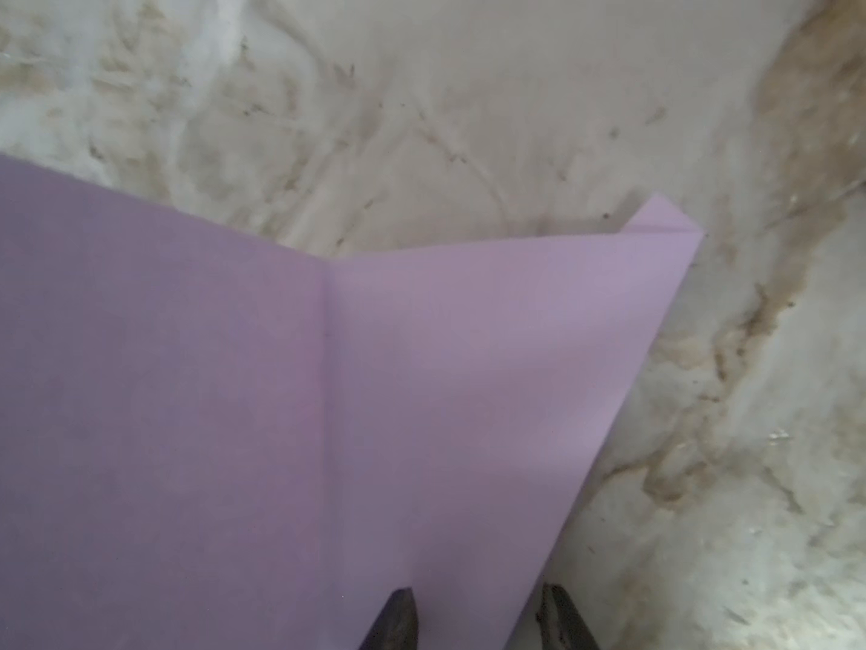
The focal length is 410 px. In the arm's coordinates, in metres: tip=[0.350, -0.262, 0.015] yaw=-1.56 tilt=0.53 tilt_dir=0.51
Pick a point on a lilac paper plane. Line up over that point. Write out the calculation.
Lilac paper plane: at (358, 427)
Where the gripper would land: (481, 613)
Error right in the image ≈ -0.032 m
Error up in the image ≈ 0.040 m
Image right, in the arm's axes = (cos(yaw), sin(yaw)) = (cos(-1.56), sin(-1.56)) = (0.011, -1.000)
Image up, in the arm's axes = (-sin(yaw), cos(yaw)) = (1.000, 0.011)
Move = error right * image right + error up * image up = -0.032 * (0.011, -1.000) + 0.040 * (1.000, 0.011) = (0.040, 0.032) m
Goal = tip + move = (0.350, -0.262) + (0.040, 0.032) = (0.390, -0.230) m
Length of the move = sqrt(0.040^2 + 0.032^2) = 0.051 m
Lined up before moving (within 0.02 m)? 0.051 >= 0.02, so no
